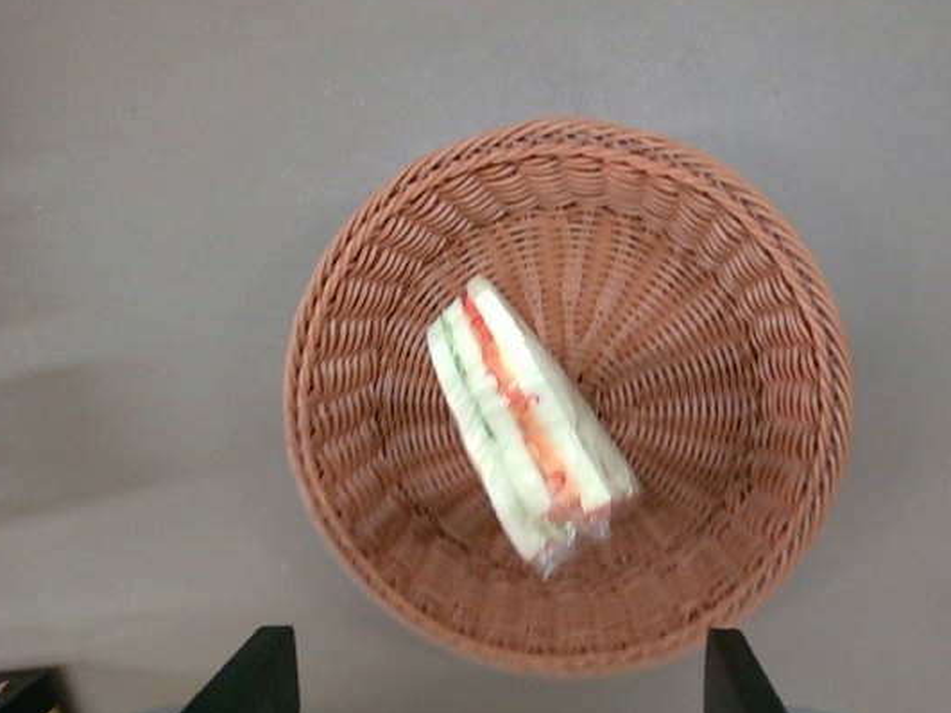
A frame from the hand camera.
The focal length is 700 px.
- Would you mind estimating how wide the basket is, in cm?
= 28.8
- distance camera the basket
Use cm.
= 38.7
